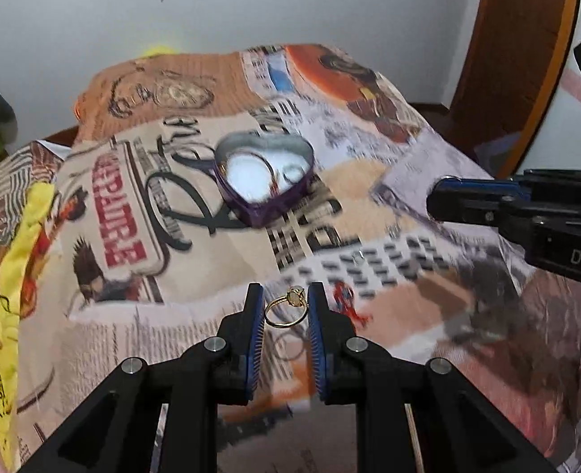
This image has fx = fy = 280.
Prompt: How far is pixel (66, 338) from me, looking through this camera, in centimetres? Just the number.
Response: 15.8

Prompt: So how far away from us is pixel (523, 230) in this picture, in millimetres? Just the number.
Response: 82

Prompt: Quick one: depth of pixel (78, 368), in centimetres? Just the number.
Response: 14.0

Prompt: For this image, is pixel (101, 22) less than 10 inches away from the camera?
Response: no

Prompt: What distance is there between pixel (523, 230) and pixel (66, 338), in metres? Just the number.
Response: 0.301

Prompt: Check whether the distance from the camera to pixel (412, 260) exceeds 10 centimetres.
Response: yes

